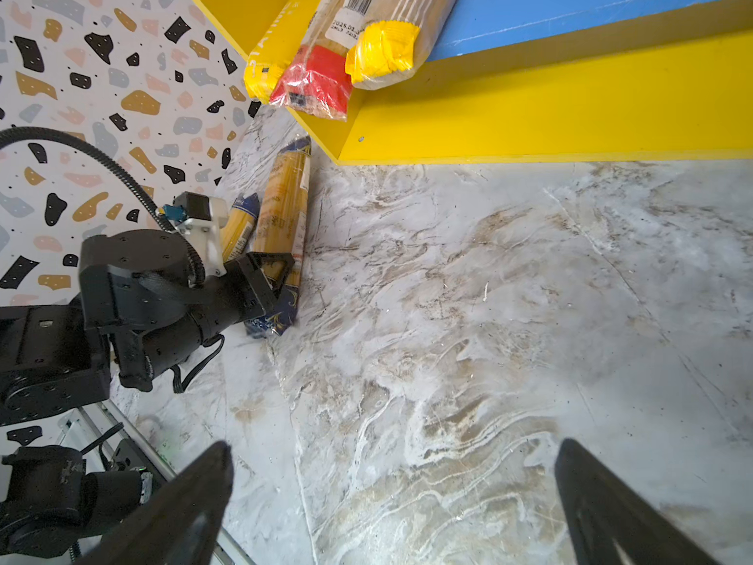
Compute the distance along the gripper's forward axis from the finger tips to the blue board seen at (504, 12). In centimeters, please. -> 24.8 centimeters forward.
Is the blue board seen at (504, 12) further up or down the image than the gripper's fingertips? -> In the image, the blue board seen at (504, 12) appears further up.
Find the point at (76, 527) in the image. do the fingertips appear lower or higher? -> The fingertips are higher in the image.
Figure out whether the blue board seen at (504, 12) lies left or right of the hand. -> Confirmed: right.
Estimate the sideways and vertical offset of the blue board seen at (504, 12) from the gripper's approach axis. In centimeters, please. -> It's 8.9 centimeters right and 13.9 centimeters up.
